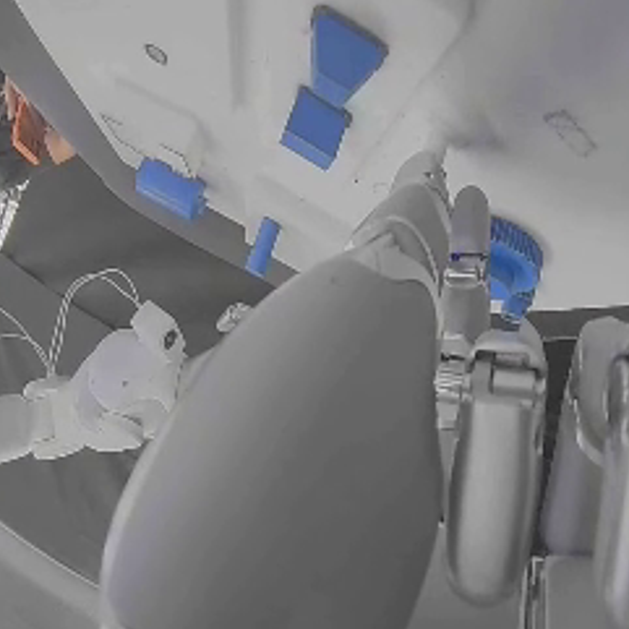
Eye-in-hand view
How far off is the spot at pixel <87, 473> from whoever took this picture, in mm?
Maybe 1354 millimeters.
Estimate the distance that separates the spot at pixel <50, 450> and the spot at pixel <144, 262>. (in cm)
They're about 81.0 centimeters apart.
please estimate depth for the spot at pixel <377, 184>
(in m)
Approximately 0.182 meters.
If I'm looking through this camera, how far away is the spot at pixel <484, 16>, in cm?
It's roughly 7.5 centimeters from the lens.
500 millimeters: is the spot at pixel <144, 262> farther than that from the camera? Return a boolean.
True
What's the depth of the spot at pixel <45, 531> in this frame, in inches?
Estimated at 46.3 inches.
